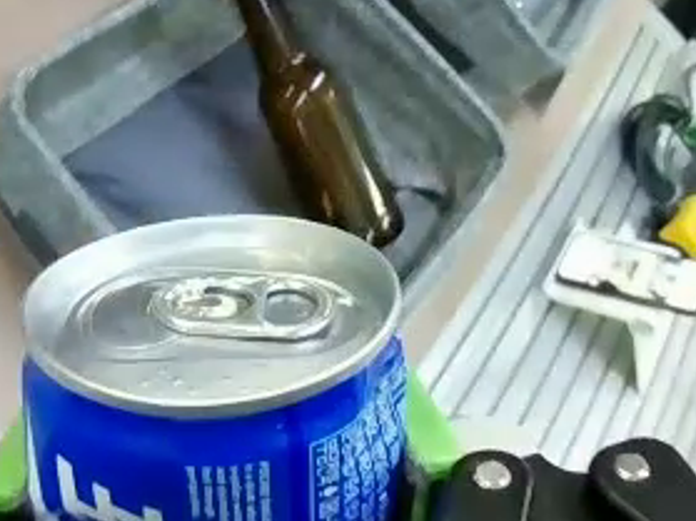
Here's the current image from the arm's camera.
(1) How much distance separates the camera from the spot at pixel (180, 335)?
Solution: Around 4.5 inches.
(2) How much distance separates the camera from the spot at pixel (53, 41)?
Solution: Around 20.7 inches.
(3) How much distance separates the camera from the spot at pixel (387, 68)?
Solution: Around 24.6 inches.
(4) How much distance separates the camera from the spot at pixel (664, 502)?
Solution: Around 4.1 inches.
(5) How much distance separates the camera from the spot at pixel (472, 322)?
Solution: Around 32.2 inches.
(6) How much distance separates the camera from the spot at pixel (667, 213)?
Solution: Around 40.8 inches.
